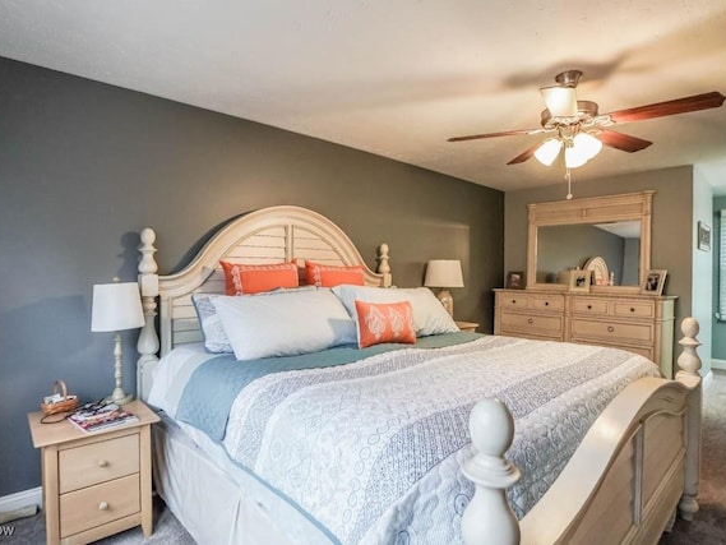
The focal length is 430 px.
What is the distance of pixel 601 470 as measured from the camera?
117 cm

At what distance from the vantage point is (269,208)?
2.97 m

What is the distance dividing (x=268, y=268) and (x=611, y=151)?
300cm

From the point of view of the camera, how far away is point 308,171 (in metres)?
3.35

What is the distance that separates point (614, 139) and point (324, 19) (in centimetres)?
168

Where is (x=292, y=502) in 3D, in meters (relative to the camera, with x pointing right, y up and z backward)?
(-0.22, -0.73, -1.35)

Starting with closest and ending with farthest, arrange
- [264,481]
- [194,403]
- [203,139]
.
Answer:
[264,481] → [194,403] → [203,139]

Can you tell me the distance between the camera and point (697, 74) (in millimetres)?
2263

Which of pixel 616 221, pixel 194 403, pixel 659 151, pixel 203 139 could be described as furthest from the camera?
pixel 616 221

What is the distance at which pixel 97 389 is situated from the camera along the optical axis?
2339mm

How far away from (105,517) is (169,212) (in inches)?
64.8

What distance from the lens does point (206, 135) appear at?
9.11 feet

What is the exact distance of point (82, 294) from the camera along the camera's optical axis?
2.29 metres

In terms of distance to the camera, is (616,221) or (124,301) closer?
(124,301)

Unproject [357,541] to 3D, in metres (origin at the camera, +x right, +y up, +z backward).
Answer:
(-0.01, -0.66, -1.04)

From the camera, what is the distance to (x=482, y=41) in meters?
1.95

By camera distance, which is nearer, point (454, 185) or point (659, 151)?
point (659, 151)

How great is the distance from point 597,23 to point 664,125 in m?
1.68

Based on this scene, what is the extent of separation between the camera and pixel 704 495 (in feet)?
8.12

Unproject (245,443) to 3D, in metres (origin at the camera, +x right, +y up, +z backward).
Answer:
(-0.43, -0.63, -1.55)

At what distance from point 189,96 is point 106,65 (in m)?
0.48

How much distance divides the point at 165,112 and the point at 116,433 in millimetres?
1851

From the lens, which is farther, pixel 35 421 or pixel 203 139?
pixel 203 139
